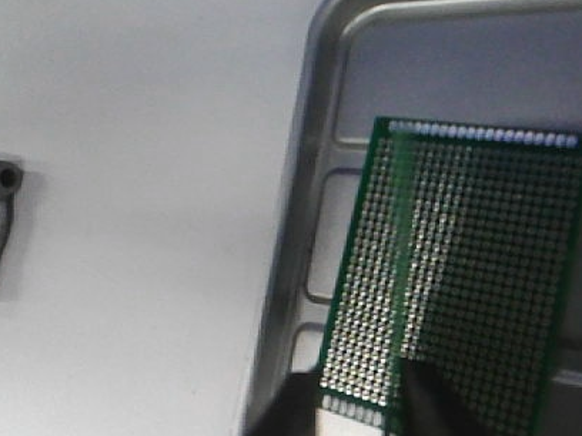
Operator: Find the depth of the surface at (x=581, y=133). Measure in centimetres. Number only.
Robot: 16.3
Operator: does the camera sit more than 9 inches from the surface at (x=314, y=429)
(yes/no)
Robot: no
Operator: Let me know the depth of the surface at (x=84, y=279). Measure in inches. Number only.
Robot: 9.9
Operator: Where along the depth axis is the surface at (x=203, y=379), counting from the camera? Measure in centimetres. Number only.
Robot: 21.5
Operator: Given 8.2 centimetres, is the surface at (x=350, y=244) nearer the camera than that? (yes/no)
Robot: no
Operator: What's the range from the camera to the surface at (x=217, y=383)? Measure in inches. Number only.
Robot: 8.3
